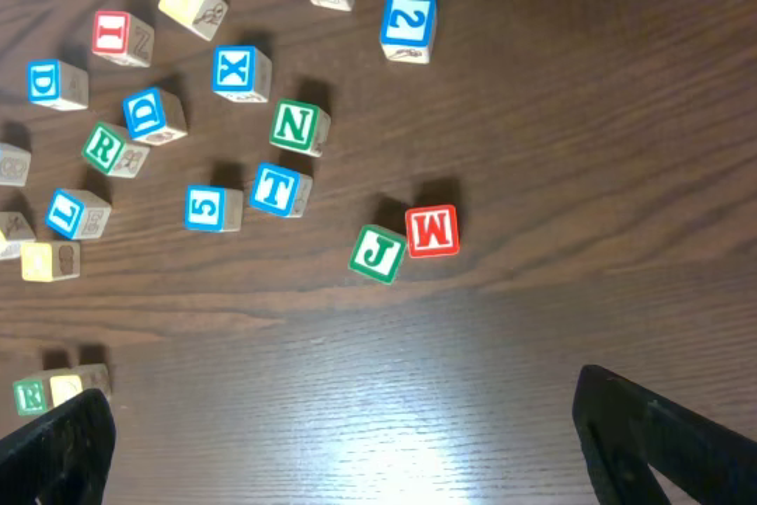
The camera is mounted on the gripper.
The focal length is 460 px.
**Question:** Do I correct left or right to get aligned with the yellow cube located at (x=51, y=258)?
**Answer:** Left, that's it.

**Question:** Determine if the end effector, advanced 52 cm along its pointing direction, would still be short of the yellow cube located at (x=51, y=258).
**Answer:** No.

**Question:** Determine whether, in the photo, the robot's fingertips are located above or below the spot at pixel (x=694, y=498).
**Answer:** The robot's fingertips appear above the spot at pixel (x=694, y=498) in the photo.

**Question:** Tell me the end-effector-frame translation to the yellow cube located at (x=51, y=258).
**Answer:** Go 22.1 cm to the left, 8.3 cm down and 24.8 cm forward.

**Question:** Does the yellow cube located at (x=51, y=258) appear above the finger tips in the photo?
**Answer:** Yes.

